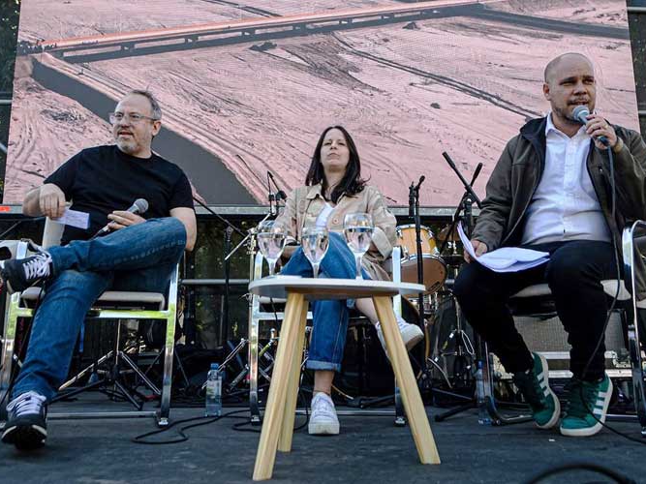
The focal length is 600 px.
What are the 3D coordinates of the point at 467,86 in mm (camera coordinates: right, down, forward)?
(1088, -1172, 4536)

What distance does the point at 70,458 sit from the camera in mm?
1433

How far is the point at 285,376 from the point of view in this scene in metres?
1.28

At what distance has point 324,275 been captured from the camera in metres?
2.03

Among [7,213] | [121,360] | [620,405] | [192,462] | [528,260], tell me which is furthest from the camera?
[7,213]

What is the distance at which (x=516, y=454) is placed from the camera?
1.45 meters

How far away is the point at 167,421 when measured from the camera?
78.1 inches

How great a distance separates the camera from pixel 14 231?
14.8ft

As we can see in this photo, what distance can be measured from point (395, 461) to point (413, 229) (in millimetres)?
1993

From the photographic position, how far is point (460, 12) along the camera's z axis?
4724mm

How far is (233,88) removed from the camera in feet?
14.6

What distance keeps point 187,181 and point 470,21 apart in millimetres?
3197

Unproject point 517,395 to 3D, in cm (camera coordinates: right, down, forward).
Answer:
(100, 79, 310)

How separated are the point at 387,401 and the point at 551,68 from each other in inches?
64.4

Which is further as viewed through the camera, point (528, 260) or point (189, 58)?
point (189, 58)

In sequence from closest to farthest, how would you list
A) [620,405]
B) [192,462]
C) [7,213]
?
[192,462] < [620,405] < [7,213]

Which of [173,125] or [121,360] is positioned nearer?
[121,360]

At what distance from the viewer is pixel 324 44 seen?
4.63m

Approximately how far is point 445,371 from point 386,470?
2.64 meters

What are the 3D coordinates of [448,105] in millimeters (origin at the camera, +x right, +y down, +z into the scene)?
(937, -1020, 4477)

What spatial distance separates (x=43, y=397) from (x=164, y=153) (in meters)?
2.99

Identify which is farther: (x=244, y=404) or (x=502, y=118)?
(x=502, y=118)

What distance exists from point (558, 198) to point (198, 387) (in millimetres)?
2135
